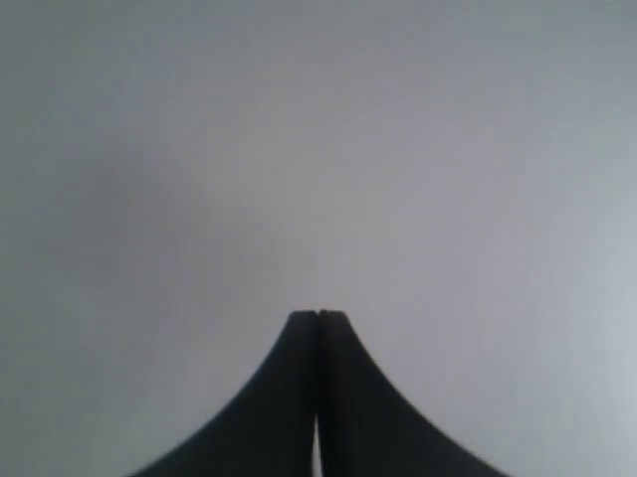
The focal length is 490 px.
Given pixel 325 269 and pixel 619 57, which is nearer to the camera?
pixel 325 269

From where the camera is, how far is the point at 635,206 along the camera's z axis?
0.42 m

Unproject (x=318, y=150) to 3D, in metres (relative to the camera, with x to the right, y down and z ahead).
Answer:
(0.001, -0.056, 0.412)

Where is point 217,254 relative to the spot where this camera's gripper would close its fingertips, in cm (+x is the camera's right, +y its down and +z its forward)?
(-8.0, -0.1, 26.9)

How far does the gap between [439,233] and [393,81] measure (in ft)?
0.45

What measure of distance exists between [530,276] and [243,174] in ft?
0.82

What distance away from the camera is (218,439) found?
2.59 inches

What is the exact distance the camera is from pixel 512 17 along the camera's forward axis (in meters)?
0.45

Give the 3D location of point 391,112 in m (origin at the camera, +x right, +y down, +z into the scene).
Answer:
(0.065, -0.090, 0.423)

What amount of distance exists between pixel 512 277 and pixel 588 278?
64mm

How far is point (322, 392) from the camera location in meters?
0.09

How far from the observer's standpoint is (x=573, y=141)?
429mm

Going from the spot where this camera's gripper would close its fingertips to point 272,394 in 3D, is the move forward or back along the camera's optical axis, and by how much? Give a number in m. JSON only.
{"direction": "back", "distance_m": 0.040}

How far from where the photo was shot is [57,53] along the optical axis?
1.359 feet

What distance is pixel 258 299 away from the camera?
384 mm

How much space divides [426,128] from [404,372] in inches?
7.98

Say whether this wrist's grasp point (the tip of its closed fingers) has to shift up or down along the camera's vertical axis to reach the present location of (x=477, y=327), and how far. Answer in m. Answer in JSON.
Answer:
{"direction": "down", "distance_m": 0.056}

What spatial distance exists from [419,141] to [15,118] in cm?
33.3

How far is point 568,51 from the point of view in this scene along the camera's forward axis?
0.45 m

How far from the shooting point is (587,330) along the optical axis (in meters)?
0.40

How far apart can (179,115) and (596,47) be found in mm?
377

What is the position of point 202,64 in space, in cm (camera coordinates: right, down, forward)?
(-9.8, -13.1, 42.1)

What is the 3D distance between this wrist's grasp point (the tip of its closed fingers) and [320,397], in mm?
24

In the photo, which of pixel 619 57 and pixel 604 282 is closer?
pixel 604 282

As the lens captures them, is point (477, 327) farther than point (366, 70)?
No
